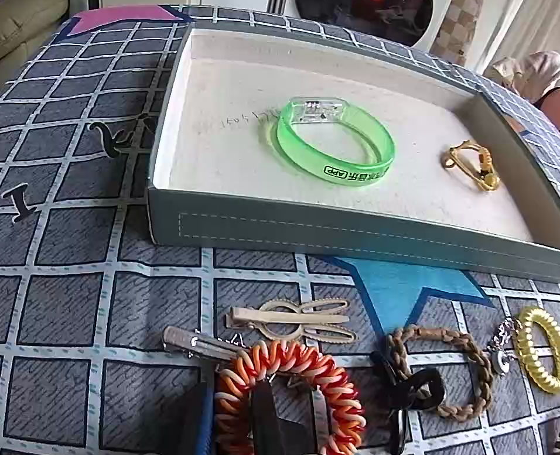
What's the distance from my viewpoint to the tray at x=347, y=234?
~161 millimeters
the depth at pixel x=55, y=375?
~109 millimeters
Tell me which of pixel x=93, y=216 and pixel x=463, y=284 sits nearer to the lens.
pixel x=93, y=216
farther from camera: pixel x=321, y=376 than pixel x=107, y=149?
no
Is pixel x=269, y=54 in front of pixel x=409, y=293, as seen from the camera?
no
